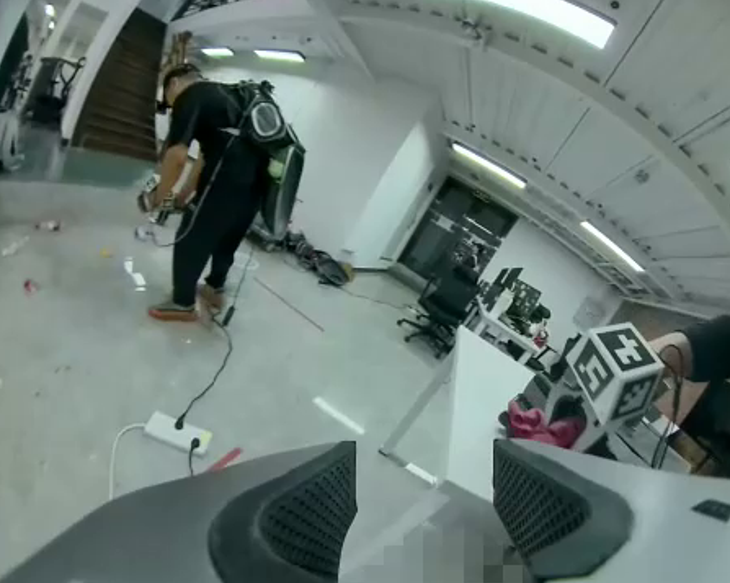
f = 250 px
Of the point at 371,262 and the point at 221,333, which lies nearer to the camera?
Answer:
the point at 221,333
the point at 402,342 or the point at 578,268 nearer to camera
Answer:
the point at 402,342
Which is closer to where the photo was taken from, the point at 402,180 or the point at 533,227?
Answer:
the point at 402,180
Quick one: depth of the point at 365,242, in m?
Answer:
approximately 3.93 metres
Based on this photo, what's the distance between the point at 365,242 and the point at 578,268, in m?
Answer:
approximately 4.34 metres
Kindly provide the distance between the point at 221,333 and the point at 402,180. Use m.
Answer:
approximately 3.33 metres
